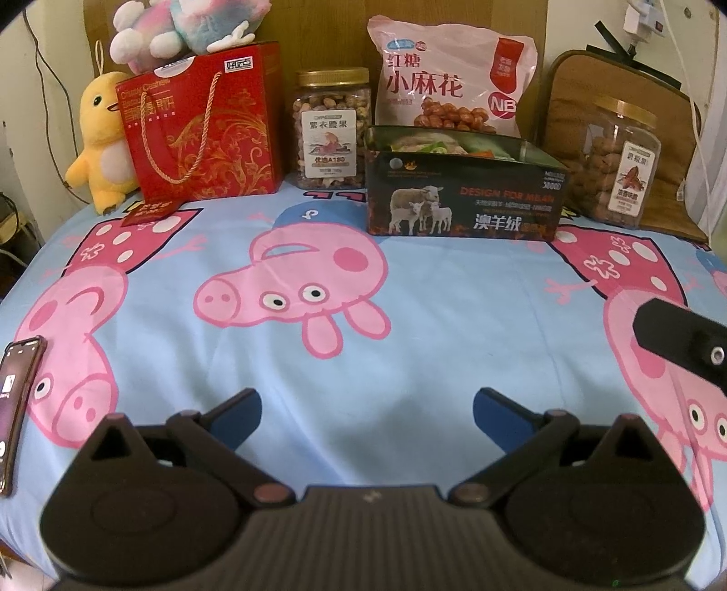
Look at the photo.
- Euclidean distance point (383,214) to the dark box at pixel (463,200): 0.08 m
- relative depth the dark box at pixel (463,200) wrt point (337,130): -0.06 m
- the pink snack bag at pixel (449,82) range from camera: 0.35 m
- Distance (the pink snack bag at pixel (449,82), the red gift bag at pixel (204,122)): 0.30 m
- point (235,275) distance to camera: 0.27 m
